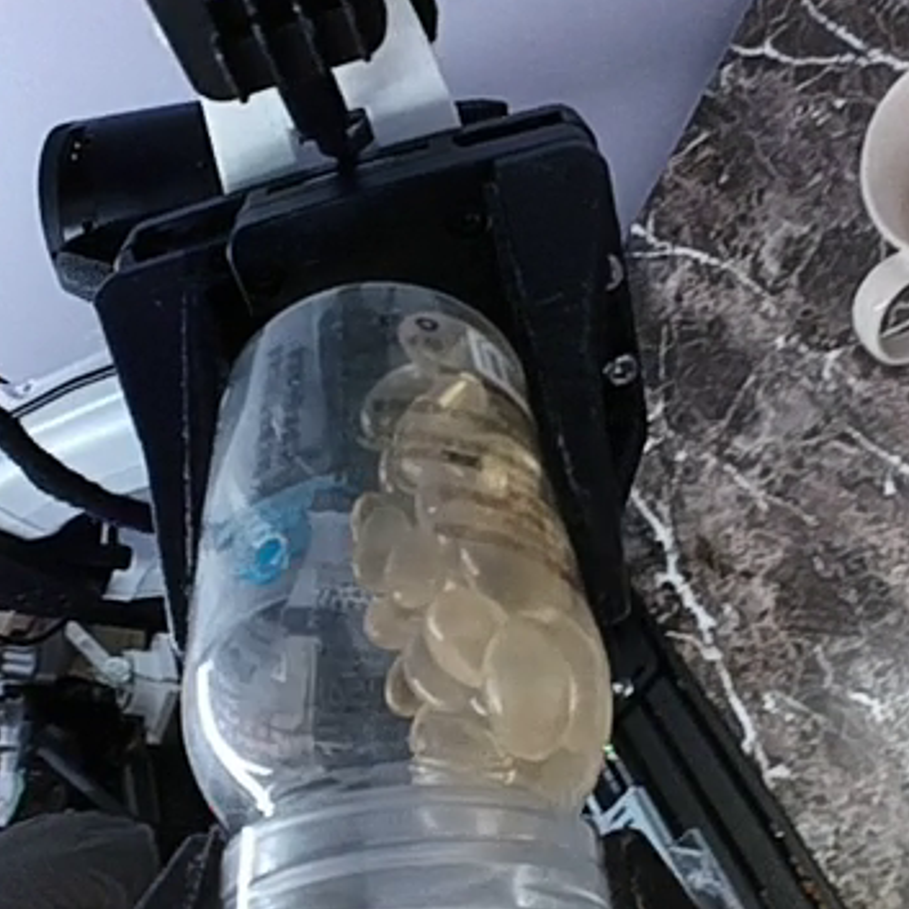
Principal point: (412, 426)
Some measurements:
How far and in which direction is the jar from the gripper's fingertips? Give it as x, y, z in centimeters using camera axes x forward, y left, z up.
[-1.2, 0.2, 2.7]

